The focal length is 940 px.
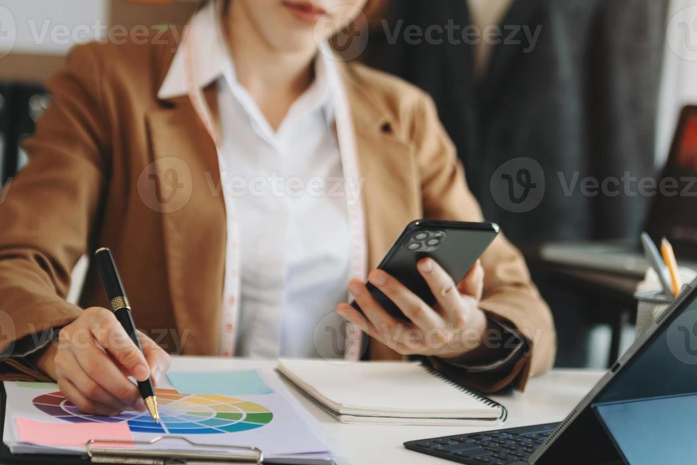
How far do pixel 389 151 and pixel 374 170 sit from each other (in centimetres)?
5

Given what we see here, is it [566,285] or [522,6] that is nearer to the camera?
[566,285]

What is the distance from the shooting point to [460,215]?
4.69 ft

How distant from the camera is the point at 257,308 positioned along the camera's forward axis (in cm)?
130

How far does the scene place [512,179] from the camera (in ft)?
7.57

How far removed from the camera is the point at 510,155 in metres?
2.28

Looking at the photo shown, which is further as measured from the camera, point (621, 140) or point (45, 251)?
point (621, 140)

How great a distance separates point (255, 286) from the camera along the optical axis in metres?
1.30

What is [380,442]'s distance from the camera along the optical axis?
80 cm

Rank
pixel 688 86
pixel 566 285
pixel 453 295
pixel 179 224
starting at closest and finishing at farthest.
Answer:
pixel 453 295 < pixel 179 224 < pixel 566 285 < pixel 688 86

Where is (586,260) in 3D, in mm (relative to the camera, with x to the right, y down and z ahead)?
(448, 52, 1752)

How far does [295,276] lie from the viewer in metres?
1.32

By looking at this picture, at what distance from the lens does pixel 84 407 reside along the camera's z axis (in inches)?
31.6

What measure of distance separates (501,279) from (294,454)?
589 millimetres

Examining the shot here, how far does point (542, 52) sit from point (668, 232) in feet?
2.07

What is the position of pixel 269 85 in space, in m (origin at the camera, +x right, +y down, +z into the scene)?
(-0.12, -0.22, 1.42)

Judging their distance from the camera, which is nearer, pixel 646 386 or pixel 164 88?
pixel 646 386

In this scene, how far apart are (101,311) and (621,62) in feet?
5.50

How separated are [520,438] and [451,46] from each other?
5.28 ft

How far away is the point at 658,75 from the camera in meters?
2.22

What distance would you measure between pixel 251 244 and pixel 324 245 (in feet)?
0.33

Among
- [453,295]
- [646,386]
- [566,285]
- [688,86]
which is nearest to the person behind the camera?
[646,386]

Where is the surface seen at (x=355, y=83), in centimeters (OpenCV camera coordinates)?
(1, -24, 149)
